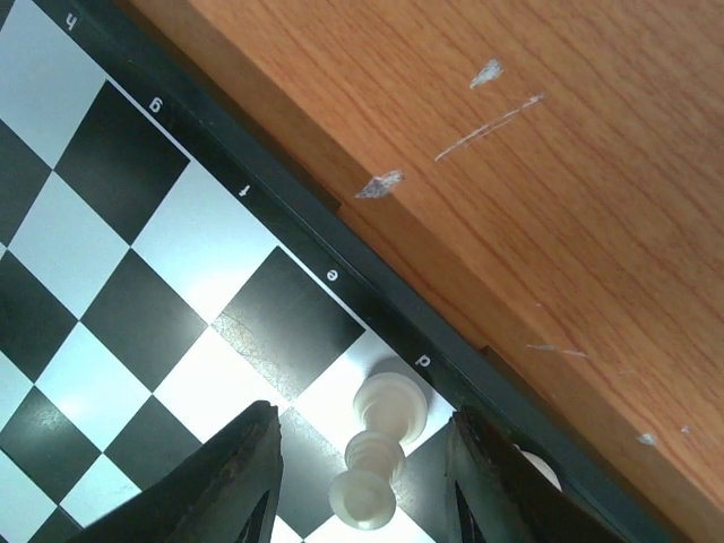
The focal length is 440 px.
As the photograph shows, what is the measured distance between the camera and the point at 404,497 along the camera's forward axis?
12.1 cm

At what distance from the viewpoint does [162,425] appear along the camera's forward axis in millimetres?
134

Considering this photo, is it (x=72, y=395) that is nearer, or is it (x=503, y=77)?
(x=503, y=77)

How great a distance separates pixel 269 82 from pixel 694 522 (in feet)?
0.555

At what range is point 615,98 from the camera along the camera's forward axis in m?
0.105

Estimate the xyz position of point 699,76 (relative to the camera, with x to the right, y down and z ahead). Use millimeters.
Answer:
(77, -45, 100)

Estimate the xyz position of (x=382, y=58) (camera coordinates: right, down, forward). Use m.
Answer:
(0.005, -0.055, 0.115)

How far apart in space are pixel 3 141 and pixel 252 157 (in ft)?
0.256

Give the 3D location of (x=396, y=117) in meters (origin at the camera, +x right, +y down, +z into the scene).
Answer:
(0.009, -0.041, 0.117)

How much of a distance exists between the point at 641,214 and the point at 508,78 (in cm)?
4.7

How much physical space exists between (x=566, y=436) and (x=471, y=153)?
7.5 cm

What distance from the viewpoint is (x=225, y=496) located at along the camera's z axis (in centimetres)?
6.2

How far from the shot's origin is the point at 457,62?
0.111m

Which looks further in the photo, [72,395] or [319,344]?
[72,395]

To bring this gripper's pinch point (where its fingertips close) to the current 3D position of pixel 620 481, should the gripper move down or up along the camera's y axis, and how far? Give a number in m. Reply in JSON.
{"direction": "down", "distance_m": 0.022}

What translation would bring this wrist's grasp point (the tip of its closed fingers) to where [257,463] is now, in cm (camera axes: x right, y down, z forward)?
(-1.9, 0.0, -1.8)

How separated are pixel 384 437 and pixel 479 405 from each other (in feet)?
0.105

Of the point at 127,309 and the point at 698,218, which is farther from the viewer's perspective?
the point at 127,309

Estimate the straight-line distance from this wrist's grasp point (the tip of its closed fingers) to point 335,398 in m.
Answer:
0.025

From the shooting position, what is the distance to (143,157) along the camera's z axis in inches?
4.62

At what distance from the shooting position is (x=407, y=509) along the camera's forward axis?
121mm

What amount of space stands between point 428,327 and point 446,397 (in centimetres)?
1.9

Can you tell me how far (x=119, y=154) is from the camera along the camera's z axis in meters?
0.119

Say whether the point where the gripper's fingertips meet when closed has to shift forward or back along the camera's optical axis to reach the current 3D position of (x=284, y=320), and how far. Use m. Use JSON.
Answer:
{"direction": "forward", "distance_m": 0.022}

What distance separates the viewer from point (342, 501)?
0.080 metres
